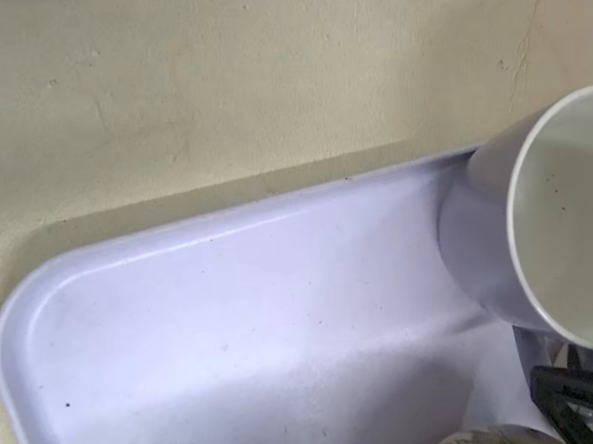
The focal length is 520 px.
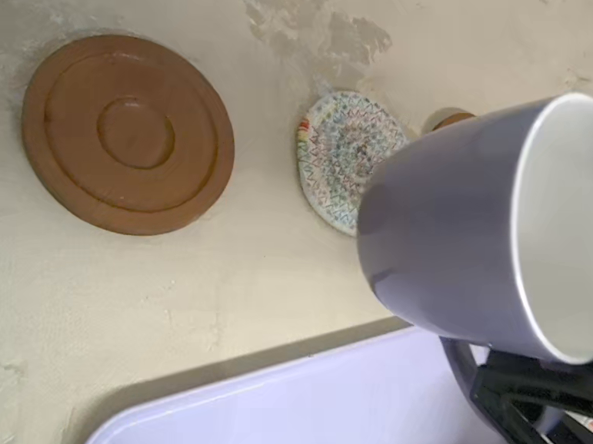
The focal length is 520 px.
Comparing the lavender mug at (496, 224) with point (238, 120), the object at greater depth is point (238, 120).
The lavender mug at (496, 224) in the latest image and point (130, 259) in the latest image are 23 cm apart.
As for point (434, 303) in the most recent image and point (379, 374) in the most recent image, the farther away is point (379, 374) in the most recent image.
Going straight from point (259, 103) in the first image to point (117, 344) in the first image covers 11 cm.
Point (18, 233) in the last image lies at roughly 30 cm from the camera.
